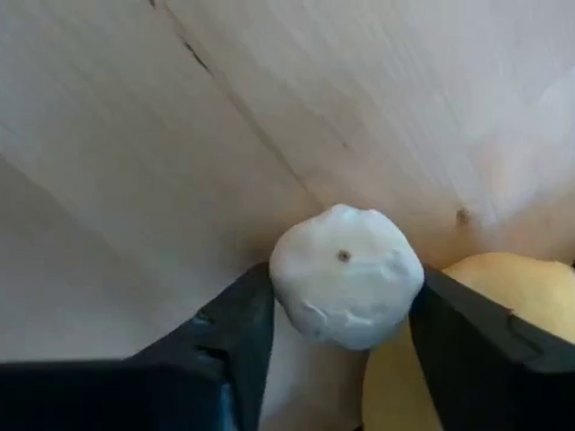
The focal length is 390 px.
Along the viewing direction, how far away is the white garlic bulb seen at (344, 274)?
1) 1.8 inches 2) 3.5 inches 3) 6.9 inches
2) 3.5 inches
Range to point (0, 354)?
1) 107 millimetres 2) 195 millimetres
1) 107 millimetres
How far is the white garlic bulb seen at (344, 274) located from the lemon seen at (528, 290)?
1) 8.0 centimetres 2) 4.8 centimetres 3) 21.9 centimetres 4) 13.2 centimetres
2) 4.8 centimetres
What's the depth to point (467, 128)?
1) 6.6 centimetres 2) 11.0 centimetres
2) 11.0 centimetres
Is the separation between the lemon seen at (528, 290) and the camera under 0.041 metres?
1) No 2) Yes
1) No
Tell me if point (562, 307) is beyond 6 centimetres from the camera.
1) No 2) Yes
2) Yes
